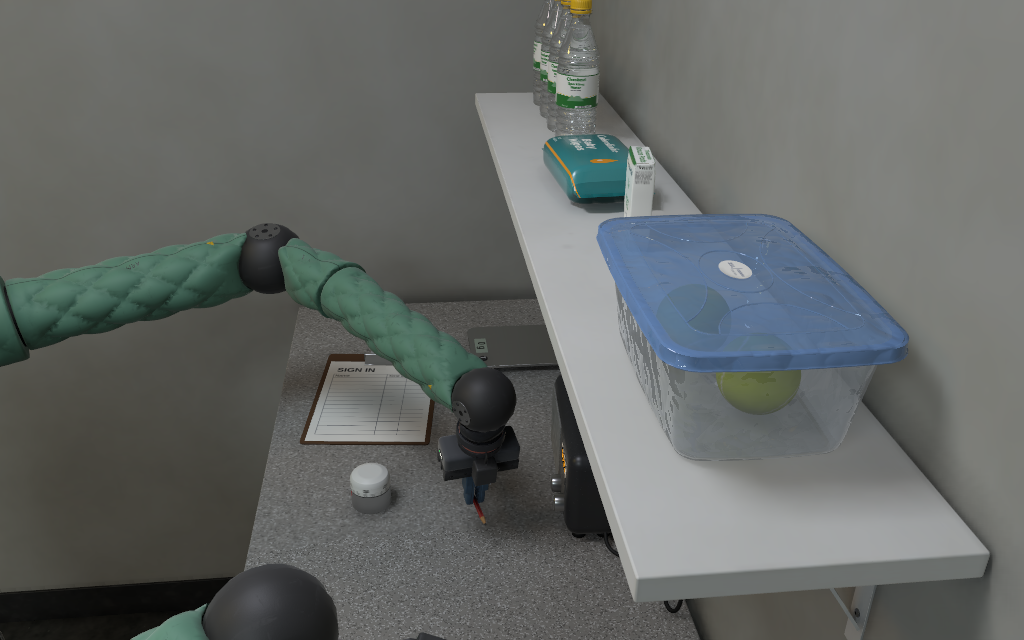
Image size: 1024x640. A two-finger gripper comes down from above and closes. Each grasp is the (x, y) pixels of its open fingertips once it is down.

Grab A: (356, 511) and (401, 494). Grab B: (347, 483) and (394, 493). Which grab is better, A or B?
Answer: B

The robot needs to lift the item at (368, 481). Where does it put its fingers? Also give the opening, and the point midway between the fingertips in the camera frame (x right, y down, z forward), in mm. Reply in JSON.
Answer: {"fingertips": [[344, 491], [396, 486]], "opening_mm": 81, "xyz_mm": [-223, 266, 1428]}

